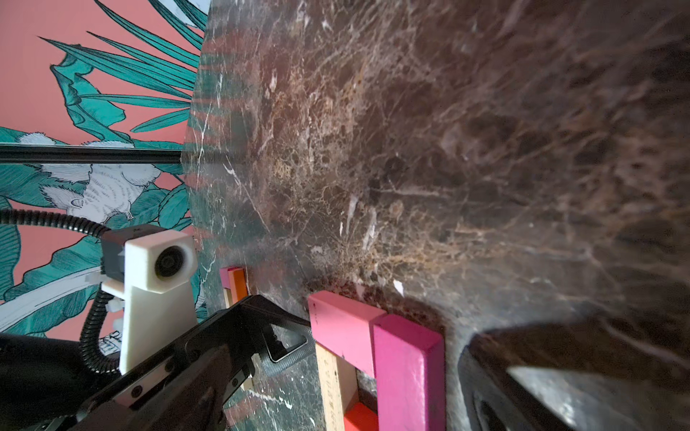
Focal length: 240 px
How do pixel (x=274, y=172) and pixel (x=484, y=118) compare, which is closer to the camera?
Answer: pixel (x=484, y=118)
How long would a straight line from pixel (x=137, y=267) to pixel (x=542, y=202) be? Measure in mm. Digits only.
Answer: 197
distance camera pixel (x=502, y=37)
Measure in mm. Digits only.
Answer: 75
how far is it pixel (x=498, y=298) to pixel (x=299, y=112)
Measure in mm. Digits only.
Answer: 156
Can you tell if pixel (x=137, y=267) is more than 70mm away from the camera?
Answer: Yes.
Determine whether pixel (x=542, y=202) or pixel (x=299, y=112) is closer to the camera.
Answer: pixel (x=542, y=202)
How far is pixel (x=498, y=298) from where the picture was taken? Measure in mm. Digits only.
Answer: 85
